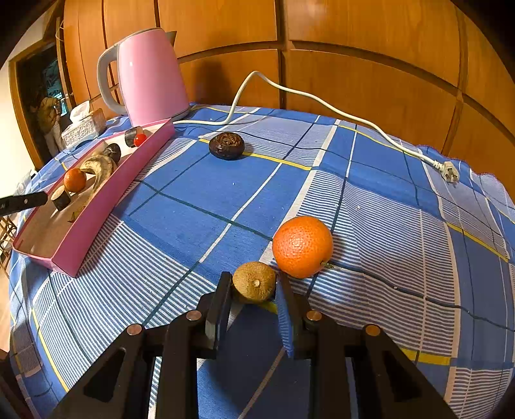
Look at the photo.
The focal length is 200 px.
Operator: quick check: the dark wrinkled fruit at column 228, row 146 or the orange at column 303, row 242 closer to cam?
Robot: The orange is in front.
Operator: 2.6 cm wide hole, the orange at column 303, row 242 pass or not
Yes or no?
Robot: No.
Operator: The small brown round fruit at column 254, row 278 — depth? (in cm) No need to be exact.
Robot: I'd say 11 cm.
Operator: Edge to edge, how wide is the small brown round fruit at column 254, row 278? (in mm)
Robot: Best guess: 24 mm.
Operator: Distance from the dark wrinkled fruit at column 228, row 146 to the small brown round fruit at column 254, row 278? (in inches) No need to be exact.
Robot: Best guess: 7 in.
